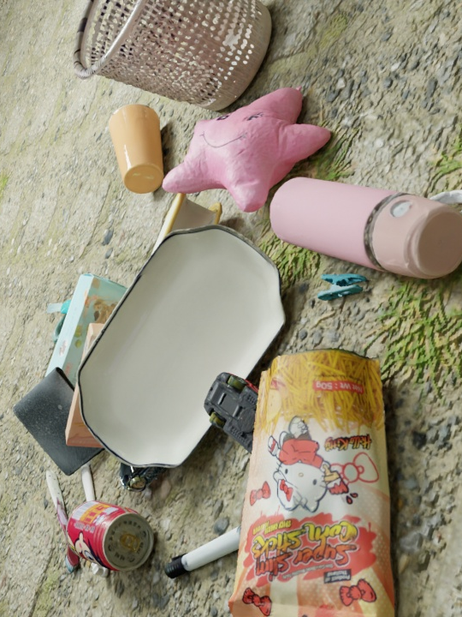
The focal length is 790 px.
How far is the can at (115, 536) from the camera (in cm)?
85.7
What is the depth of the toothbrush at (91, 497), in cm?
96.4
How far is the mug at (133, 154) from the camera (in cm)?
114.7
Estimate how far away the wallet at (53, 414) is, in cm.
101.2
